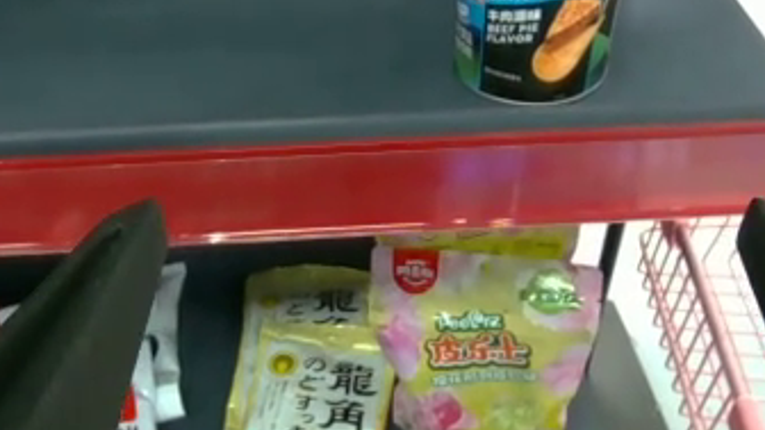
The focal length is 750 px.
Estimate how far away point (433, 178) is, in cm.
30.2
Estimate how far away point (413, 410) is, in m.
0.642
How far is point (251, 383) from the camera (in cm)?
69.8
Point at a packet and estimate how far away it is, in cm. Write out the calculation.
Location: (481, 317)
Opposite edges: (385, 353), (582, 370)
Size in pixels = √((582 - 385)² + (370 - 353)²) = 198 px
Physical size ≈ 15.6 cm
Depth = focal length · physical size / size in pixels = 750 · 15.6 / 198 = 59.1 cm
